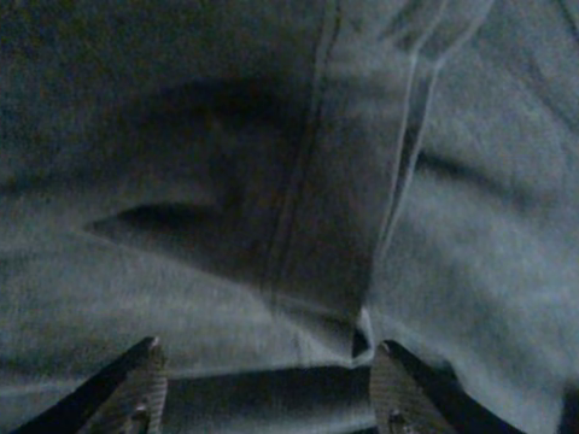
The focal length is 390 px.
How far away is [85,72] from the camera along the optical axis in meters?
0.110

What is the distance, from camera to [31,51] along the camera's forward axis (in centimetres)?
11.0

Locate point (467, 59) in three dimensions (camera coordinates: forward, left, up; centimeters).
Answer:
(9.9, -4.4, 3.9)

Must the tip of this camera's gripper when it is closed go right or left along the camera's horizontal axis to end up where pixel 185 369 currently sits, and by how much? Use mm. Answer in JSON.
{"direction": "left", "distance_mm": 32}

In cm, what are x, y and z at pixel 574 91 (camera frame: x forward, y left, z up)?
(9.9, -7.0, 3.1)

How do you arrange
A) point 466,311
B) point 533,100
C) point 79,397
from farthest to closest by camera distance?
point 466,311 → point 533,100 → point 79,397

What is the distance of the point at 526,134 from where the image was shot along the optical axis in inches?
4.06

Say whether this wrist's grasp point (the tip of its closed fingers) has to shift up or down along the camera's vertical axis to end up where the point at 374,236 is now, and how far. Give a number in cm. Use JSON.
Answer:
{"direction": "up", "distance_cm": 2.9}

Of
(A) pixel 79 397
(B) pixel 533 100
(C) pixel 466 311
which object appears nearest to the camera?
(A) pixel 79 397

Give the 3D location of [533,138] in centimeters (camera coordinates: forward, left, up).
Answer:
(10.3, -6.2, 2.0)

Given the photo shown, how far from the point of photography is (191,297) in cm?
13.0

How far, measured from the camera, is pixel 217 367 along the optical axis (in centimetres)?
13.7

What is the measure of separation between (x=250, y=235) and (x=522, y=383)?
9.8 cm

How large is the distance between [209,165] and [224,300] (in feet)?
0.146

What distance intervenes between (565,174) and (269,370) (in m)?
0.106

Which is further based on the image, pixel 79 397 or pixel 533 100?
pixel 533 100

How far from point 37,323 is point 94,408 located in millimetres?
106

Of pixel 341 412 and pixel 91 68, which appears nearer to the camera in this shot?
pixel 91 68

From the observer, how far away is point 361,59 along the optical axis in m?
0.101

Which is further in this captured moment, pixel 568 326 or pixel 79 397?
pixel 568 326

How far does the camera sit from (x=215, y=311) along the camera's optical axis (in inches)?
5.13

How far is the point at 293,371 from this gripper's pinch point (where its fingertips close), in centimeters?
4.4

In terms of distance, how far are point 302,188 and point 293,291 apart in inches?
1.29

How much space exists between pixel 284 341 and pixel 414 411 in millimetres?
64

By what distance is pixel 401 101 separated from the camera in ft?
0.340

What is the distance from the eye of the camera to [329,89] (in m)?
0.104

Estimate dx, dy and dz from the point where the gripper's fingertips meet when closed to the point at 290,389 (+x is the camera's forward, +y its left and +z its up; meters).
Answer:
(0.041, -0.006, -0.026)
